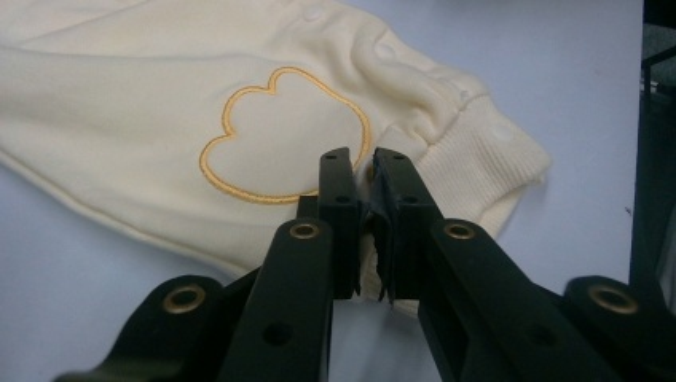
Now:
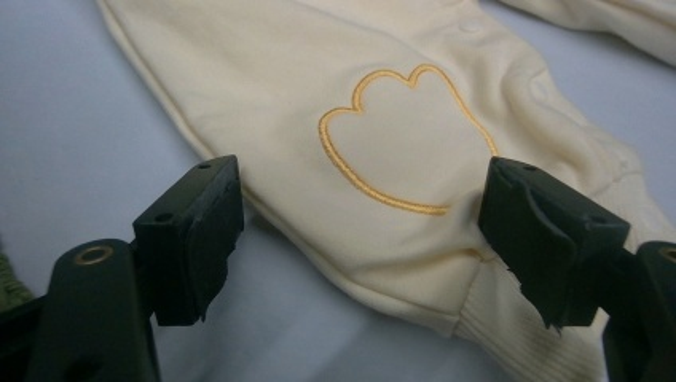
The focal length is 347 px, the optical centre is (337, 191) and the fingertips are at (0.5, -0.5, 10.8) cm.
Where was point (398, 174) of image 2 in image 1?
[283, 174]
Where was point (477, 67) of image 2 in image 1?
[327, 50]
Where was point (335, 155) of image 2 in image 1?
[223, 184]
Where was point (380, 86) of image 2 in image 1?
[244, 105]
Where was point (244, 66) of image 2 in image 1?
[113, 130]
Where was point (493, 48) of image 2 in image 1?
[336, 27]
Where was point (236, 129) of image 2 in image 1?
[126, 190]
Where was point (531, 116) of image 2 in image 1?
[381, 78]
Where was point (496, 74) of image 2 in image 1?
[344, 50]
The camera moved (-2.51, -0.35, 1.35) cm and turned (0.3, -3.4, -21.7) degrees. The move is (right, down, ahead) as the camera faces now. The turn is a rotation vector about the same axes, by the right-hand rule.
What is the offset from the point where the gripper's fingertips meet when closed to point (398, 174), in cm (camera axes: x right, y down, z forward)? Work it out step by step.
Same point in image 1: (283, 174)
Lens distortion: small
With the camera's turn undone = (283, 174) rotated by (-0.3, 3.4, 21.7) degrees = (313, 161)
Parallax in x = 313 - 398 = -85 px
Pixels from centre = 313 - 337 = -24 px
Depth = (focal length × move right - pixels from centre × move ahead) / parallax = (347 × (-2.51) - (-24) × 1.35) / (-85) = (-870.97 - (-32.4)) / (-85) = -838.57 / (-85) = 9.9 cm
Right of the camera = (x - centre x) × depth / focal length = (398 - 337) × 9.9 / 347 = 1.7 cm
Down from the camera = (y - centre y) × depth / focal length = (174 - 191) × 9.9 / 347 = -0.5 cm
From the fingertips = (right, down, depth) - fingertips = (1.7, -0.5, 9.9) - (0.5, -0.5, 10.8) = (1.2, 0.0, -0.9) cm
Would the fingertips close on that exact spot? yes
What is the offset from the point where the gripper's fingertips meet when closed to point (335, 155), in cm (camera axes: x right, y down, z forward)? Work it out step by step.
Same point in image 1: (223, 184)
Lens distortion: small
With the camera's turn undone = (223, 184) rotated by (-0.3, 3.4, 21.7) degrees = (255, 149)
Parallax in x = 255 - 335 = -80 px
Pixels from centre = 255 - 337 = -82 px
Depth = (focal length × move right - pixels from centre × move ahead) / parallax = (347 × (-2.51) - (-82) × 1.35) / (-80) = (-870.97 - (-110.7)) / (-80) = -760.27 / (-80) = 9.5 cm
Right of the camera = (x - centre x) × depth / focal length = (335 - 337) × 9.5 / 347 = -0.1 cm
Down from the camera = (y - centre y) × depth / focal length = (155 - 191) × 9.5 / 347 = -1.0 cm
From the fingertips = (right, down, depth) - fingertips = (-0.1, -1.0, 9.5) - (0.5, -0.5, 10.8) = (-0.6, -0.5, -1.3) cm
Would the fingertips close on that exact spot? yes
